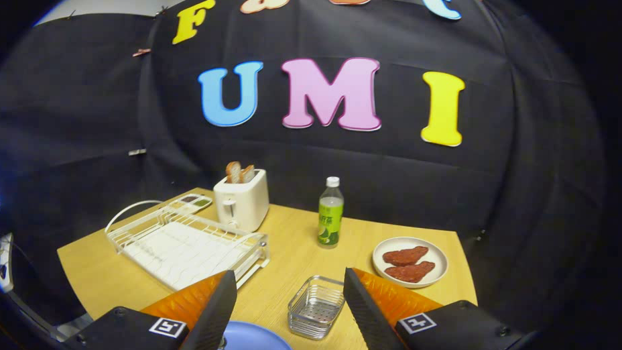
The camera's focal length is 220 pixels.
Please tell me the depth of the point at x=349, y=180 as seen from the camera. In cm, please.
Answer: 78 cm
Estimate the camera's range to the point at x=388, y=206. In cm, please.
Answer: 78 cm
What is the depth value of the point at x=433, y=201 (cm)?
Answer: 73 cm
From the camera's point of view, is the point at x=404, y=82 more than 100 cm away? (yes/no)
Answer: No
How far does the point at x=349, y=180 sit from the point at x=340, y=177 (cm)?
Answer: 4 cm
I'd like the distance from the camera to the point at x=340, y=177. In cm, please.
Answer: 79 cm
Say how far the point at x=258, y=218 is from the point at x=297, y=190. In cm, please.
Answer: 26 cm
